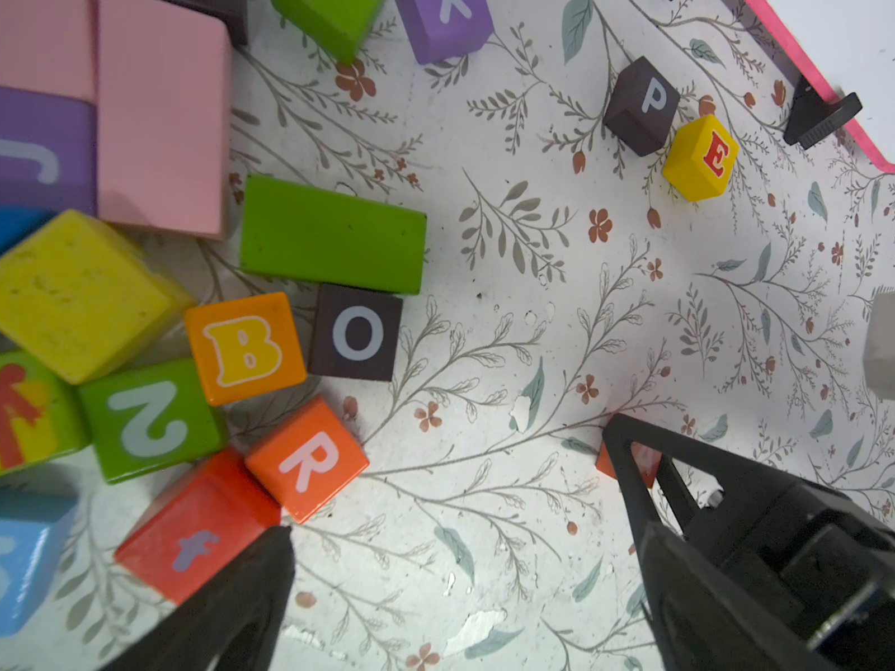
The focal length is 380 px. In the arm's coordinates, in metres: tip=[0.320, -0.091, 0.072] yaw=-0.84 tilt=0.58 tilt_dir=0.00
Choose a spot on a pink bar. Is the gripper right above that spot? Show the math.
Pink bar: at (30, 43)
Where the gripper would land: (407, 447)
Offset right in the image ≈ -0.105 m
Offset up in the image ≈ 0.122 m
Image right, in the arm's axes = (cos(yaw), sin(yaw)) = (cos(-0.84), sin(-0.84)) = (0.667, -0.745)
Image up, in the arm's axes = (-sin(yaw), cos(yaw)) = (0.745, 0.667)
Move = offset right * image right + offset up * image up = -0.105 * (0.667, -0.745) + 0.122 * (0.745, 0.667) = (0.021, 0.160) m
New position = tip + move = (0.320, -0.091) + (0.021, 0.160) = (0.341, 0.069) m
Distance to move = sqrt(0.021^2 + 0.160^2) = 0.161 m
Lined up (within 0.02 m)? 0.161 >= 0.02, so no
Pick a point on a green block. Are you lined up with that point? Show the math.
Green block: at (314, 234)
Where the gripper would land: (407, 447)
Offset right in the image ≈ -0.036 m
Offset up in the image ≈ 0.081 m
Image right, in the arm's axes = (cos(yaw), sin(yaw)) = (cos(-0.84), sin(-0.84)) = (0.667, -0.745)
Image up, in the arm's axes = (-sin(yaw), cos(yaw)) = (0.745, 0.667)
Move = offset right * image right + offset up * image up = -0.036 * (0.667, -0.745) + 0.081 * (0.745, 0.667) = (0.036, 0.081) m
New position = tip + move = (0.320, -0.091) + (0.036, 0.081) = (0.356, -0.010) m
Distance to move = sqrt(0.036^2 + 0.081^2) = 0.089 m
Lined up (within 0.02 m)? 0.089 >= 0.02, so no
